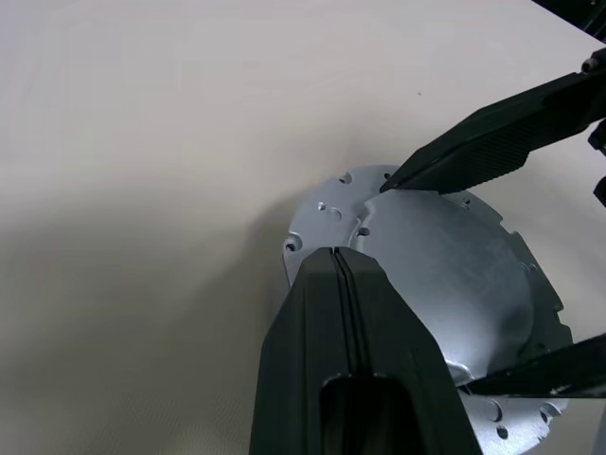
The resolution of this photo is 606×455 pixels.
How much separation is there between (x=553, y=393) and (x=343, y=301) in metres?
0.065

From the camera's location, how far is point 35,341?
3.90 inches

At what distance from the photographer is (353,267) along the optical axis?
8.0cm

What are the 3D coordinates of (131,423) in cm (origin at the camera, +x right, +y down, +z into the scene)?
(-4.4, 4.9, 9.5)

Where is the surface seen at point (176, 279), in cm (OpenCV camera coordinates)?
(-4.0, 1.5, 12.0)

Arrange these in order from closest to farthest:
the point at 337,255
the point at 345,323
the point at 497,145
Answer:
the point at 345,323, the point at 337,255, the point at 497,145

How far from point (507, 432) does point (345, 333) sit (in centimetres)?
6.6

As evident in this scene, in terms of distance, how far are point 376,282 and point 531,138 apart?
0.291ft

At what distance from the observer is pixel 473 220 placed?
13.1 centimetres

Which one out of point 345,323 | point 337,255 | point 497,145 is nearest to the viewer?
point 345,323

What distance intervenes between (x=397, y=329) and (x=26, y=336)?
0.097 metres

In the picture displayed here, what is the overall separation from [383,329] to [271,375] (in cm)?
2.0

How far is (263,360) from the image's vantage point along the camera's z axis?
6.2 cm

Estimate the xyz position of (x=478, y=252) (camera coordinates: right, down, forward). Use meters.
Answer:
(0.058, 0.006, 0.123)

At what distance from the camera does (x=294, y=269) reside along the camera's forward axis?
0.347 feet

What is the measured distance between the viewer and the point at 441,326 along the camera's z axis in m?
0.104

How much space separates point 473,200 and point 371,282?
0.286ft

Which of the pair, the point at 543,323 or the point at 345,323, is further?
the point at 543,323

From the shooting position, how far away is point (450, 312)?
10.7 cm

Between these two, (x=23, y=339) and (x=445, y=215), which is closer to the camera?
(x=23, y=339)

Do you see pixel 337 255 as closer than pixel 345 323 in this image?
No

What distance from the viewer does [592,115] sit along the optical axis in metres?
0.119

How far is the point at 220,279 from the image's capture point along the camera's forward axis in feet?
0.407
